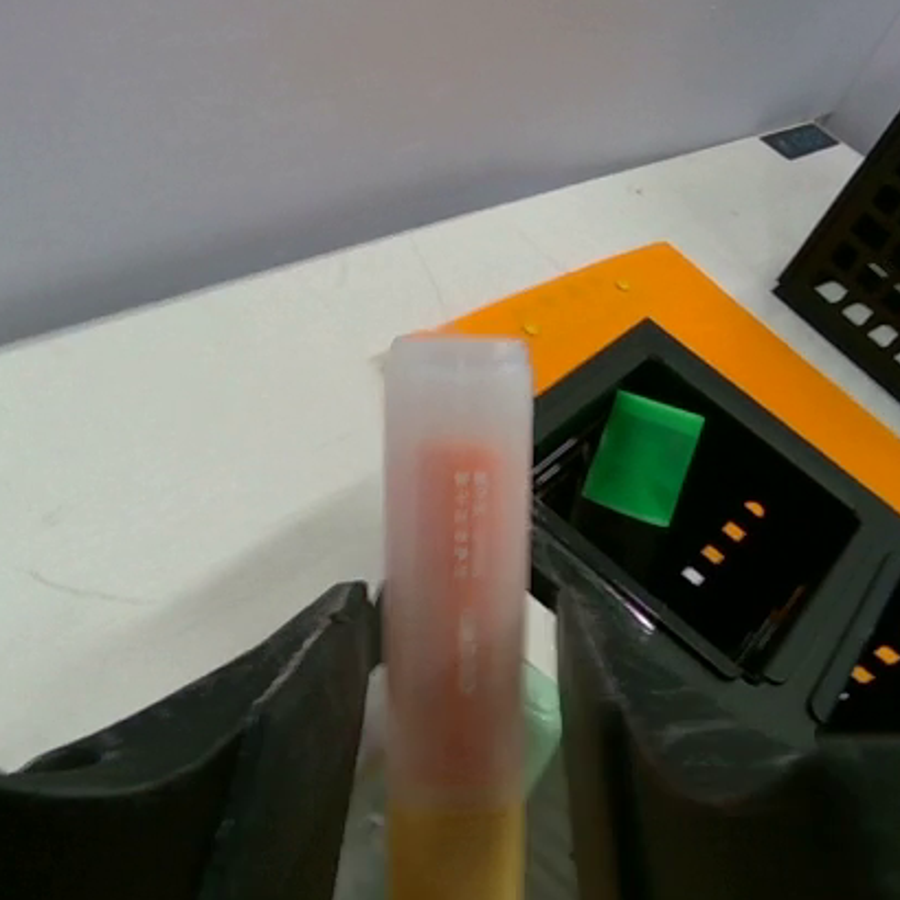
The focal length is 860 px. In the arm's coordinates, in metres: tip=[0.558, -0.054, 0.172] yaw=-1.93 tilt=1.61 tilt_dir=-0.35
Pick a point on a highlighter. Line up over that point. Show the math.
Highlighter: at (457, 525)
Where the gripper would land: (459, 605)
Gap right in the image ≈ -0.006 m
Gap up in the image ≈ 0.001 m
Image right, in the arm's axes = (cos(yaw), sin(yaw)) = (cos(-1.93), sin(-1.93)) = (-0.352, -0.936)
Image up, in the arm's axes = (-sin(yaw), cos(yaw)) = (0.936, -0.352)
Move = gap right × image right + gap up × image up = -0.006 × (-0.352, -0.936) + 0.001 × (0.936, -0.352) = (0.003, 0.005) m
Target = tip + move = (0.558, -0.054) + (0.003, 0.005) = (0.561, -0.049) m
Distance to move = √(0.003² + 0.005²) = 0.006 m
Already lined up (within 0.02 m)? 0.006 < 0.02, so yes
